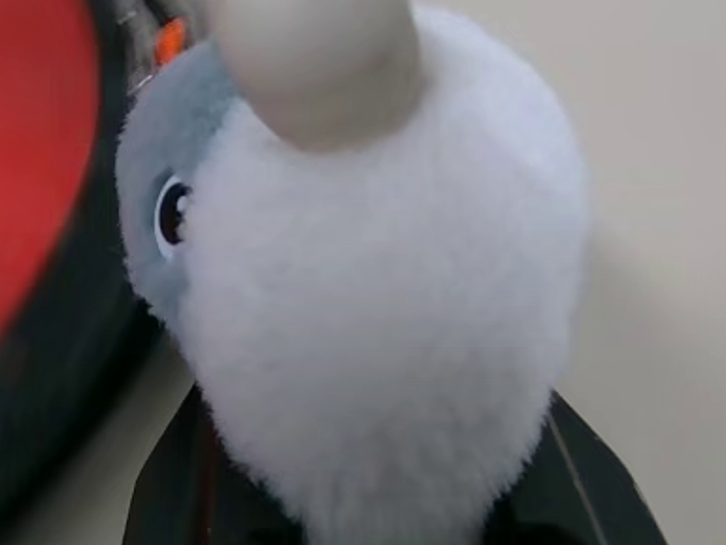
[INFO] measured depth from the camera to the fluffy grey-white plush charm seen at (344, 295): 2.2 in
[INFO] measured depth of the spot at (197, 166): 2.6 in
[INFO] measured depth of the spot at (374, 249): 2.2 in
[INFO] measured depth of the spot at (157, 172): 2.9 in
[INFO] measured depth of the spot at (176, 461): 2.6 in
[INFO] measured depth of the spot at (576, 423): 2.9 in
